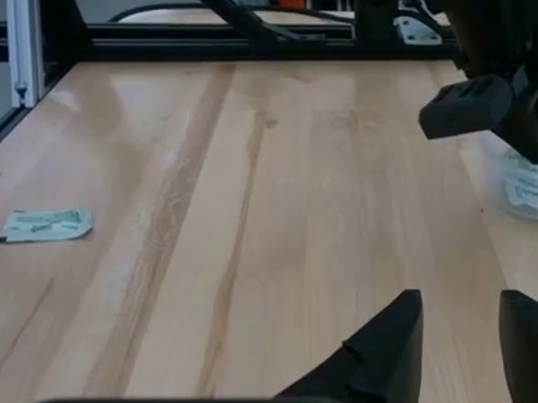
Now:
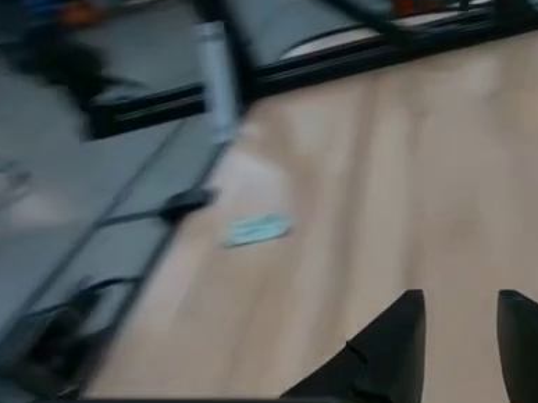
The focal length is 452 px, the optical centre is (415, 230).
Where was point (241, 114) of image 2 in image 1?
[52, 76]
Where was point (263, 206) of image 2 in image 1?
[62, 197]
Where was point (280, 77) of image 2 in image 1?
[111, 42]
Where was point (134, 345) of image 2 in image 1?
out of view
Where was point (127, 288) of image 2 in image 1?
out of view
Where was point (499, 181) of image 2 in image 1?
[332, 210]
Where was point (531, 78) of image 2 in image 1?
[383, 108]
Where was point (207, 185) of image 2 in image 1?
out of view
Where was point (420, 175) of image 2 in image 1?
[254, 191]
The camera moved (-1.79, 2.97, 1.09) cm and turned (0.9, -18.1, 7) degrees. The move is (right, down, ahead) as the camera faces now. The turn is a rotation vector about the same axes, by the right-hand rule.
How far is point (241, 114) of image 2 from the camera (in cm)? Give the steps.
Same point in image 1: (52, 76)
Lens distortion: small
With the camera's turn undone = (52, 76) rotated by (-0.9, 18.1, -7) degrees = (233, 139)
Disparity in y = 139 - 114 = 25 px
Pixels from centre = 139 - 230 = -91 px
Depth = (focal length * move down - pixels from centre * move ahead) / disparity = (452 * 2.97 - (-91) * 1.09) / 25 = (1342.44 - (-99.19)) / 25 = 1441.63 / 25 = 57.7 cm
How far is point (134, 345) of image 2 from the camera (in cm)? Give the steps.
Same point in image 1: out of view, so can't triangulate
Depth by eye ~ 31.9 cm
